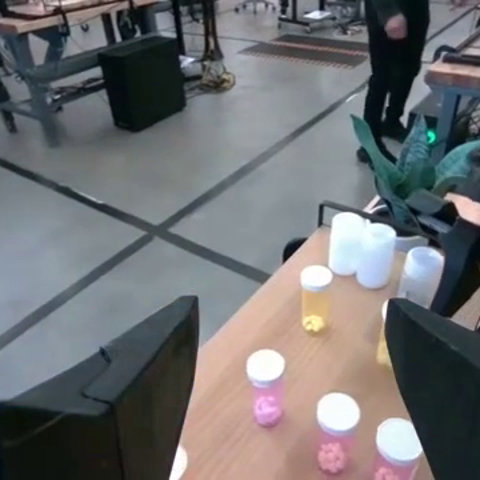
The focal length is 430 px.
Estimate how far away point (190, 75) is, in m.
4.293
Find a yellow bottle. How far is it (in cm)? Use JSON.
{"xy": [316, 275], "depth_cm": 37.1}
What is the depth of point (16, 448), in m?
0.038
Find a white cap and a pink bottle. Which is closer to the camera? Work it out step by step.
White cap: pixel (336, 406), depth ≈ 27.1 cm
Pink bottle: pixel (266, 362), depth ≈ 29.9 cm
Compare the depths: 27.1 < 29.9
Answer: white cap
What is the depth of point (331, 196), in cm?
251.4
